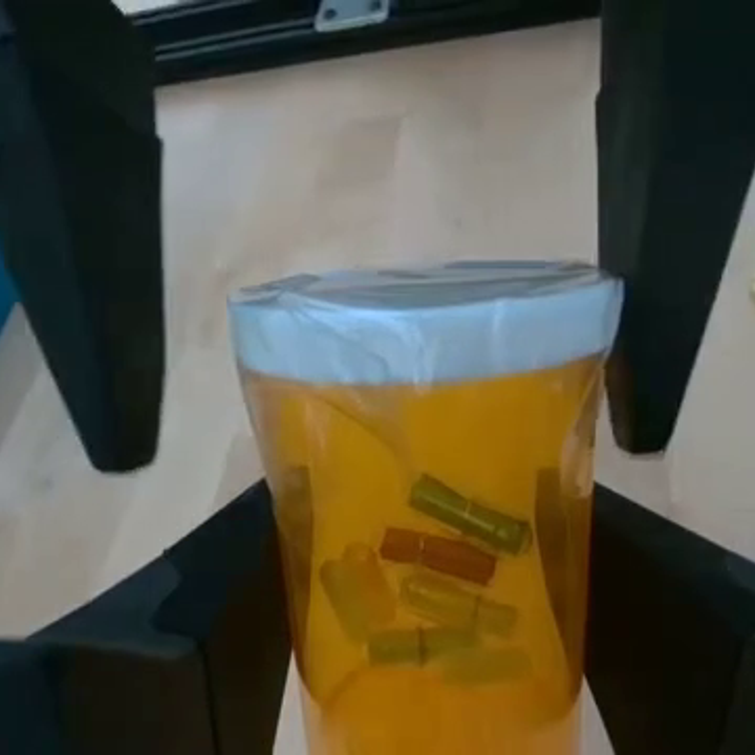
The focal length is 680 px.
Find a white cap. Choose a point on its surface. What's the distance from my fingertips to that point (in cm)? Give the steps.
Where the fingertips would meet: at (429, 503), depth ≈ 11.0 cm
White cap: at (460, 321), depth ≈ 6.1 cm
Ahead = object depth − fingertip depth = 6.1 − 11.0 = -4.9 cm
Right of the fingertips ≈ -0.2 cm
Down from the fingertips ≈ -2.5 cm
Total distance = √(ahead² + right² + down²) = √((-4.9)² + (-0.2)² + (-2.5)²) = 5.5 cm
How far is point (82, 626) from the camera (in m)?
0.061
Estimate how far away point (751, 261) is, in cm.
28.6
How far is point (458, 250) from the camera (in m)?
0.337
